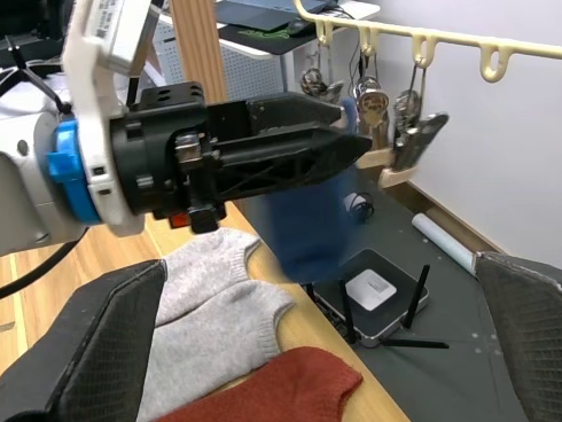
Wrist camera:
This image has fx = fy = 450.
viewer distance to the white box at pixel 371,289	1126 millimeters
the point at 188,358 distance from lens	377 millimeters
distance from the point at 228,194 to the white box at pixel 371,289	980 millimeters
Euclidean the point at 195,358–the point at 237,305	64 millimeters
camera depth of the point at 228,194	202 millimeters
range to the point at 333,137	193 millimeters
